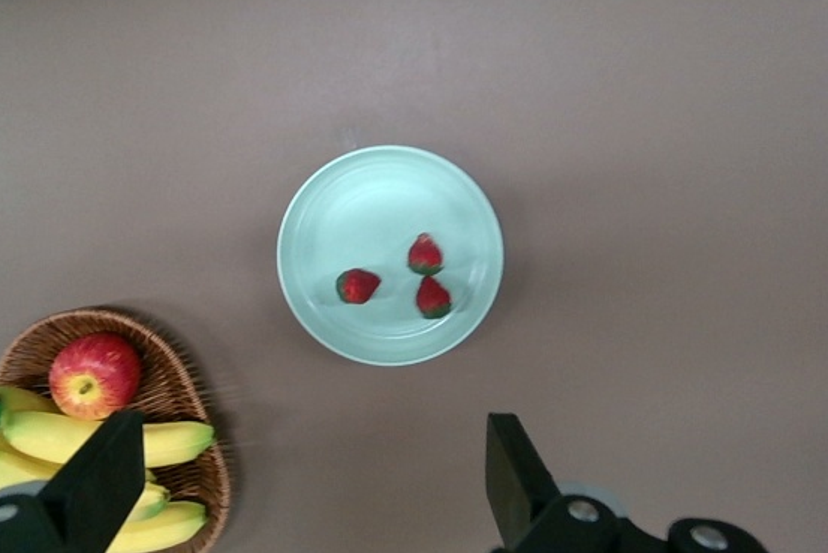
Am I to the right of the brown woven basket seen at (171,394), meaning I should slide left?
yes
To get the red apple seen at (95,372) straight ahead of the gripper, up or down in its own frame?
down
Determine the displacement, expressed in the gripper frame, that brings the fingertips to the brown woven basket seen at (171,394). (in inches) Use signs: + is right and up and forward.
(-6.5, -6.1, 15.0)
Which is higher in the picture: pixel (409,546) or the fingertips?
the fingertips
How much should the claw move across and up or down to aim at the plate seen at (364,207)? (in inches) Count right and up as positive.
(0.8, 1.1)
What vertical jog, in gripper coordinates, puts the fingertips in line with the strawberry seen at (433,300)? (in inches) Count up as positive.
-2.0
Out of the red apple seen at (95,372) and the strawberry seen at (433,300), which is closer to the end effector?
strawberry
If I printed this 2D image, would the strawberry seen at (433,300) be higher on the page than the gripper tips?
yes
